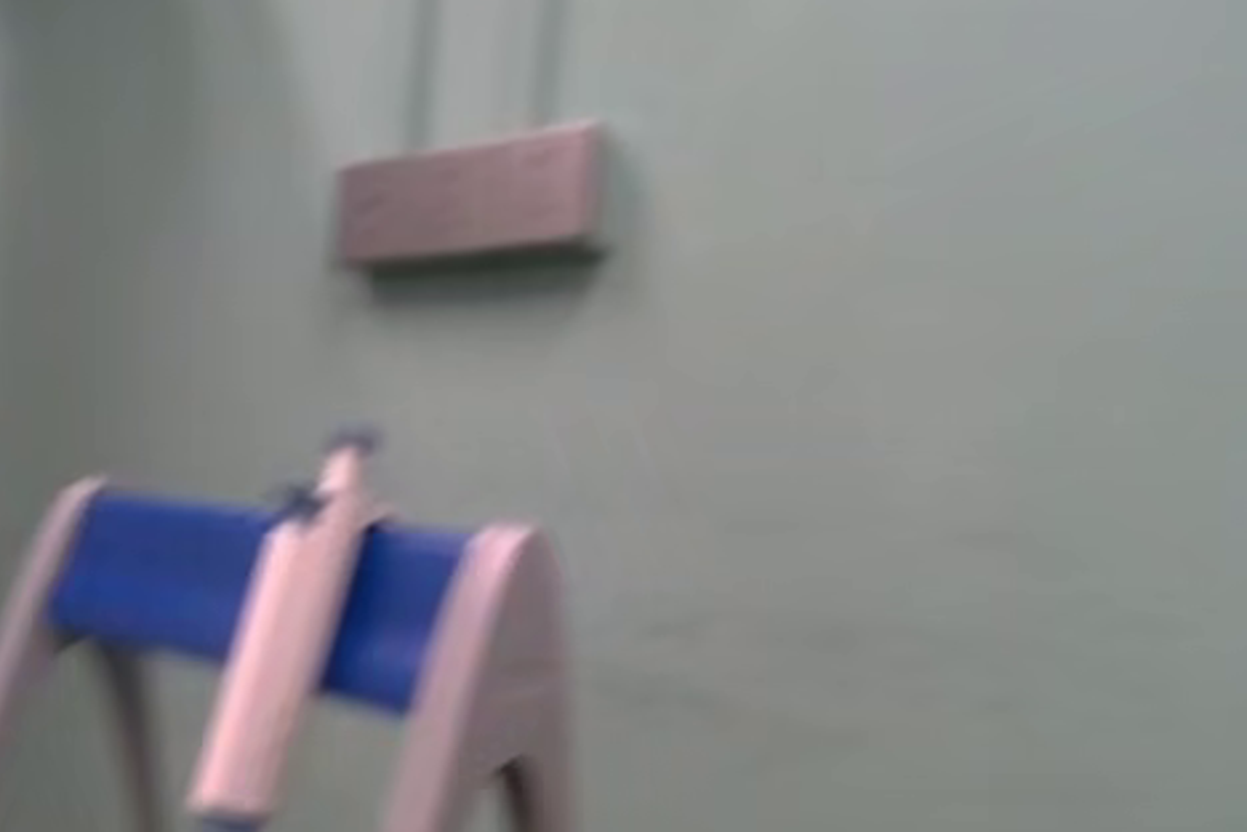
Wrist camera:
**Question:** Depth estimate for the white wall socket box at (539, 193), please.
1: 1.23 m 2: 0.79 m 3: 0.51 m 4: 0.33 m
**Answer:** 2

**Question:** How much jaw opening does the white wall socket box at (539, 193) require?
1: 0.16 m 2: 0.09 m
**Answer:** 2

